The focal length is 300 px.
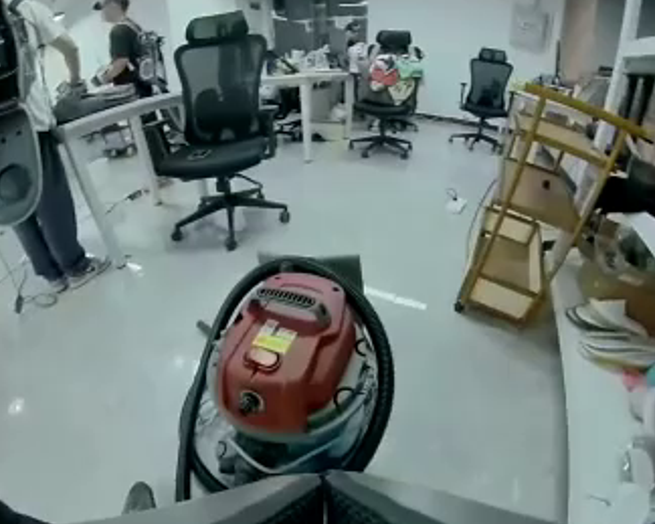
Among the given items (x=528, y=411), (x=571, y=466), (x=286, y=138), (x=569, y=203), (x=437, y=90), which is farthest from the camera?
(x=437, y=90)

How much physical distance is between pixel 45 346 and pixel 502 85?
4680mm

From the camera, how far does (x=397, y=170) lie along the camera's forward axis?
2557 millimetres

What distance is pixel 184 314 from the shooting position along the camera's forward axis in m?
1.132

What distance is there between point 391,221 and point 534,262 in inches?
31.43

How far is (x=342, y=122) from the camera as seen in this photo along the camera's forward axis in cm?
349.3

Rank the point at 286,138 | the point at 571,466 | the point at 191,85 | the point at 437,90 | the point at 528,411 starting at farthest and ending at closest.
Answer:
the point at 437,90
the point at 286,138
the point at 191,85
the point at 528,411
the point at 571,466

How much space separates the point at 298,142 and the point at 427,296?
2.816 m

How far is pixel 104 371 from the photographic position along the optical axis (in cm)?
89.7

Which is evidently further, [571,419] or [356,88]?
[356,88]

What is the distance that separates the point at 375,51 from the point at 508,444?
331.7 centimetres

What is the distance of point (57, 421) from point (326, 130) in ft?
11.543

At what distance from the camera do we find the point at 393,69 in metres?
2.626

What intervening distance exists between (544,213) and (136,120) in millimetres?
2331

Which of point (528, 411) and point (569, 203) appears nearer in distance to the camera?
point (528, 411)

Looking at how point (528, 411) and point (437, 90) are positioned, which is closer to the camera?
point (528, 411)

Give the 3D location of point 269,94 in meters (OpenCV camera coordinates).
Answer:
(-0.639, -1.924, 3.350)

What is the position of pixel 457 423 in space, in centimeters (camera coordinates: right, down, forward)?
(37.0, 43.9, 73.3)

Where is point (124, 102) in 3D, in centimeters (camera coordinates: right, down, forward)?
(-98.4, -82.8, 131.3)

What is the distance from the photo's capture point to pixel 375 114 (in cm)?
276.9

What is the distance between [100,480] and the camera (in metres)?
0.577

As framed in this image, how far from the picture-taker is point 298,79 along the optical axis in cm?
241.7

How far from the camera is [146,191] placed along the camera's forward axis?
8.085 feet
